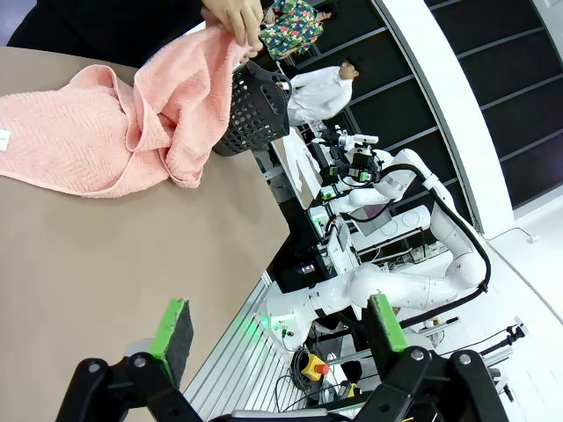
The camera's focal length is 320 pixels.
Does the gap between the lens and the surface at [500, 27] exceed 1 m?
Yes
